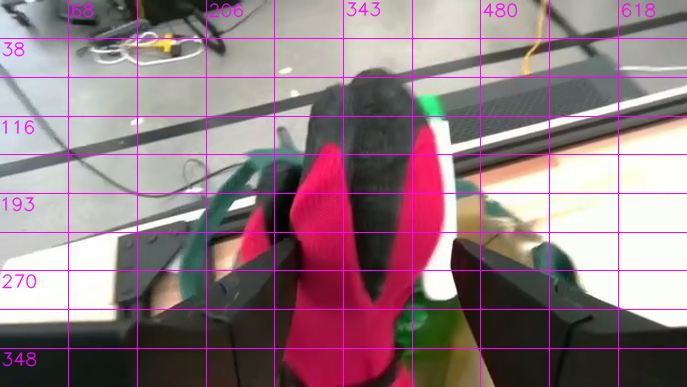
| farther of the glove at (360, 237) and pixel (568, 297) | the glove at (360, 237) |
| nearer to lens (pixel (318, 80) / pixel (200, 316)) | pixel (200, 316) |
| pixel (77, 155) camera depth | 151.4 centimetres |
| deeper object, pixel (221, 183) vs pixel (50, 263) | pixel (221, 183) |
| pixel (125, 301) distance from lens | 27.7 centimetres |
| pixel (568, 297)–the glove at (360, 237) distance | 5.4 centimetres |
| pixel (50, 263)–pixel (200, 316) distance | 35.0 centimetres |
